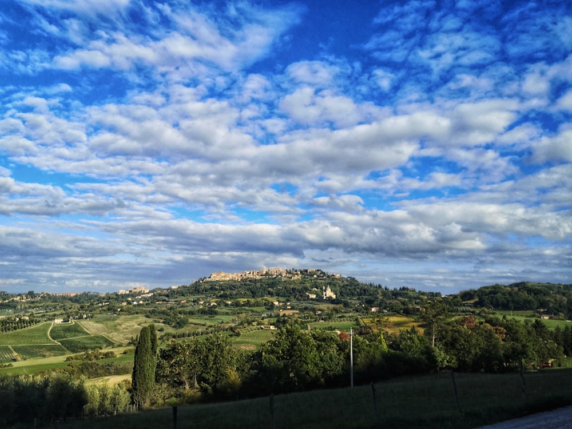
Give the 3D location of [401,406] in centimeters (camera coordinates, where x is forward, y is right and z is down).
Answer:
(2397, 734, 1216)

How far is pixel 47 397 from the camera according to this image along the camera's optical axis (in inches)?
1869

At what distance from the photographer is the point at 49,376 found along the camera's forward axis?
55188 millimetres

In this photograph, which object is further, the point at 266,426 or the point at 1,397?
the point at 1,397

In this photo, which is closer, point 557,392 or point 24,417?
point 557,392

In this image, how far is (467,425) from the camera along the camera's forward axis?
17.1 meters

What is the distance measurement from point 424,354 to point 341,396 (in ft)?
129

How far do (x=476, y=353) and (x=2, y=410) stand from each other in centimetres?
7230

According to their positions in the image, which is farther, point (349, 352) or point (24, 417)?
point (349, 352)

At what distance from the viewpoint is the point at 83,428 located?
81.5 ft

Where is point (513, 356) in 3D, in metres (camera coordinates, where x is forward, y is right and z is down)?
(72.19, 43.52, 27.03)

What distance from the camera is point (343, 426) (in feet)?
60.1

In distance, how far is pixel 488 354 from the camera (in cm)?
6931

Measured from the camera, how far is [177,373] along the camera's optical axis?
225ft

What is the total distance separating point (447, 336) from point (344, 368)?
28.0 meters

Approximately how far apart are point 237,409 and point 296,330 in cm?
3831

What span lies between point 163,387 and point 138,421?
41.5 meters

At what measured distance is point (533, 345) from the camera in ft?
262

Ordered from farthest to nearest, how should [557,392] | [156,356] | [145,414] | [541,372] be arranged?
[156,356]
[541,372]
[145,414]
[557,392]

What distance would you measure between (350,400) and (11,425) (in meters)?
35.8

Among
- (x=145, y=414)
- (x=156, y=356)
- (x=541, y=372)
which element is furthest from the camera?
(x=156, y=356)

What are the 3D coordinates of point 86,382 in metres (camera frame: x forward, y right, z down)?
(74.69, -39.37, 33.27)

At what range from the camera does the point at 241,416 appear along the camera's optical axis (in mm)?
25688
